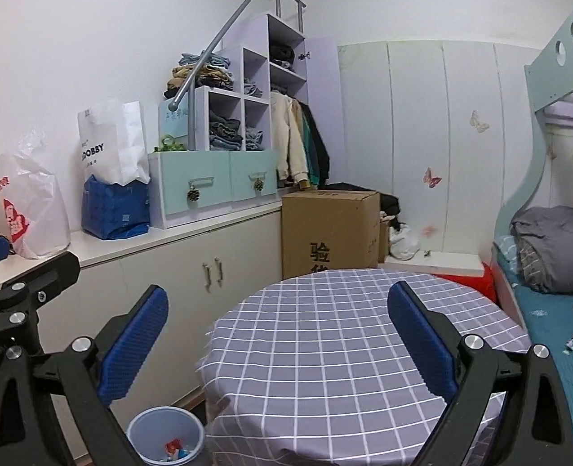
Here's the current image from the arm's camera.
I need to know which of point (365, 134) and point (231, 417) is farther from the camera.

point (365, 134)

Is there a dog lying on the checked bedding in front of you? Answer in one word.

No

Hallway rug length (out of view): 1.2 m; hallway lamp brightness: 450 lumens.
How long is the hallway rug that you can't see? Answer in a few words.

1.2 m long

What depth would a depth sensor at the camera report for the spot at (348, 335), in inches?

18.1 inches

Estimate how far from the lens the spot at (328, 231) is. (in inches)

52.8 inches

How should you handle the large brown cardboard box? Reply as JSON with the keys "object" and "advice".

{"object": "large brown cardboard box", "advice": "Check how heavy it is first, and support it from below rather than pinching one side."}

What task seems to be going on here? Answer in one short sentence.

You seem to be tidying a bedroom, with your open gripper held facing the bed.

